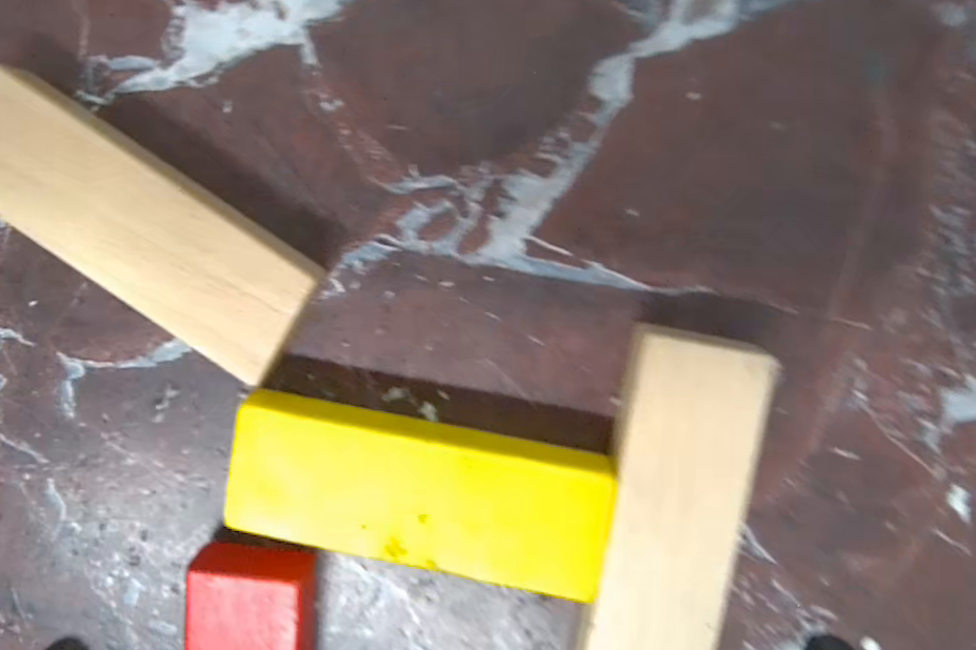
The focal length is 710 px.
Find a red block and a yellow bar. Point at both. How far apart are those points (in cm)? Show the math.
Red block: at (252, 587), depth ≈ 17.3 cm
Yellow bar: at (343, 478), depth ≈ 16.9 cm
Difference across the image ≈ 3.5 cm
Depth difference = 17.3 - 16.9 = 0.4 cm
Total distance = sqrt(difference across the image^2 + depth difference^2) = sqrt(3.5^2 + 0.4^2) = 3.5 cm
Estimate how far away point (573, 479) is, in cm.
16.6
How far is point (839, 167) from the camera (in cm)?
16.8
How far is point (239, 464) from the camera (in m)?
0.170
